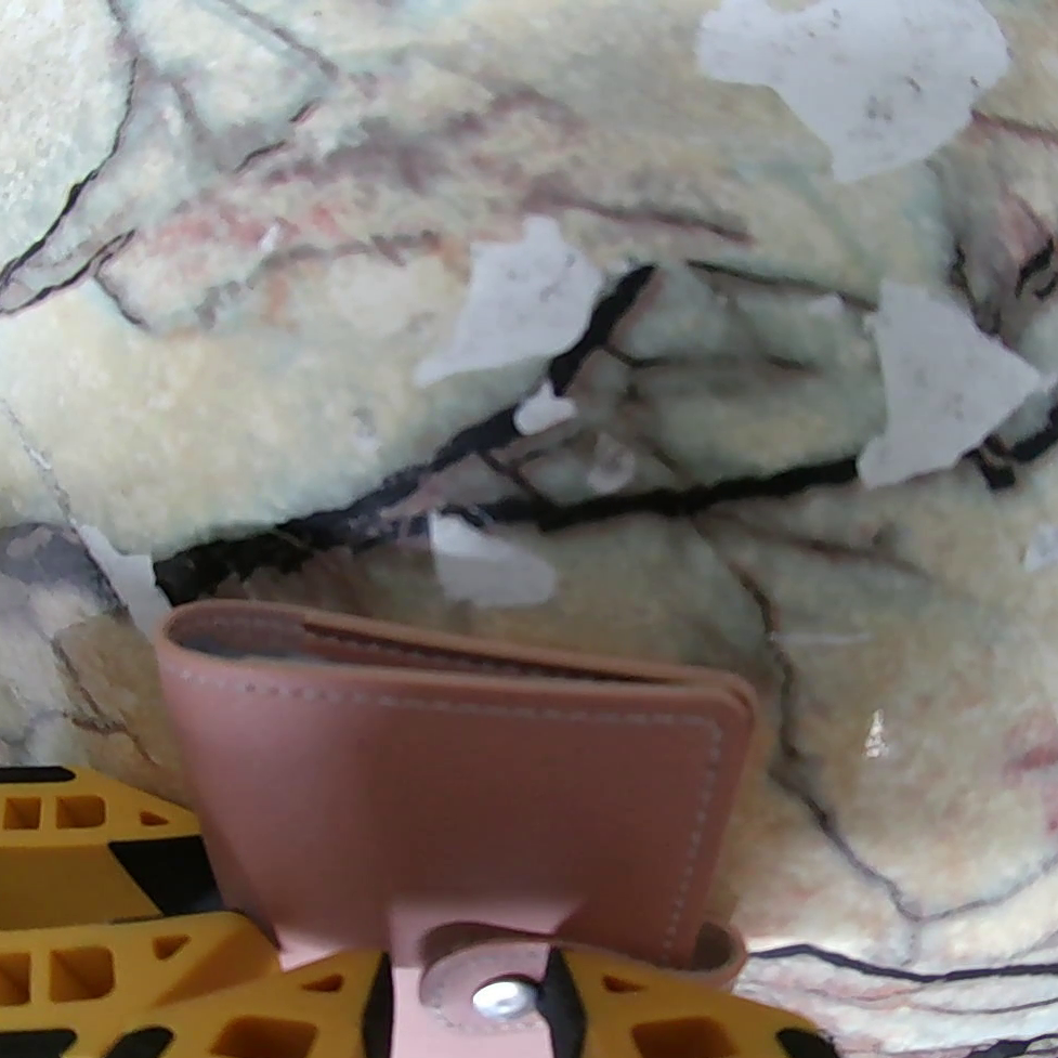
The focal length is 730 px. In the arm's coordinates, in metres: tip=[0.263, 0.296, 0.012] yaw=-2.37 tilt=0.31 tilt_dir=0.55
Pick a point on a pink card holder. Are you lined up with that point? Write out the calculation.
Pink card holder: pixel (396, 787)
Where the gripper would land: (497, 920)
Error right in the picture ≈ -0.012 m
Error up in the picture ≈ 0.024 m
Picture right, in the arm's axes = (cos(yaw), sin(yaw)) = (cos(-2.37), sin(-2.37)) = (-0.717, -0.697)
Picture up, in the arm's axes = (-sin(yaw), cos(yaw)) = (0.697, -0.717)
Move = error right × picture right + error up × picture up = -0.012 × (-0.717, -0.697) + 0.024 × (0.697, -0.717) = (0.025, -0.009) m
New position = tip + move = (0.263, 0.296) + (0.025, -0.009) = (0.288, 0.287) m
Distance to move = √(0.025² + (-0.009)²) = 0.027 m
Lined up (within 0.02 m)? 0.027 ≥ 0.02, so no
